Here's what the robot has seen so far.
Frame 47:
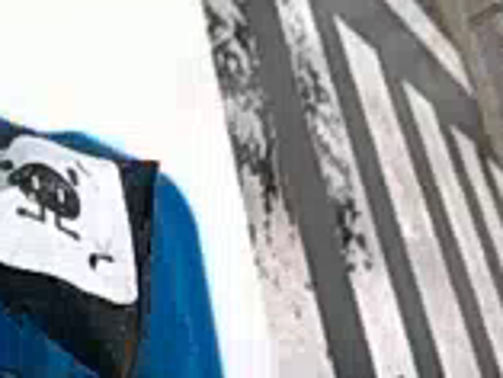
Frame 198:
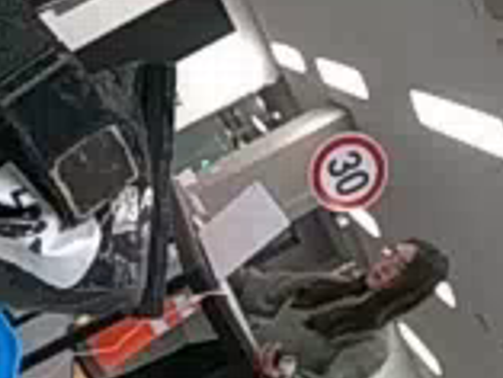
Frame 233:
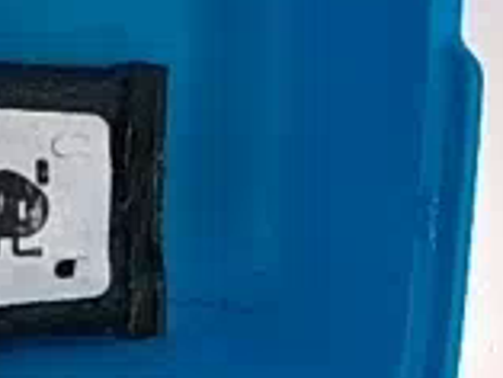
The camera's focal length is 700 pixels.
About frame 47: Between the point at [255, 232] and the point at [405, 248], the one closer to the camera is the point at [255, 232].
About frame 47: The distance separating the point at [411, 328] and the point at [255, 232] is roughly 1.1 meters.
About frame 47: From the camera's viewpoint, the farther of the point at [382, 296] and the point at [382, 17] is the point at [382, 17].
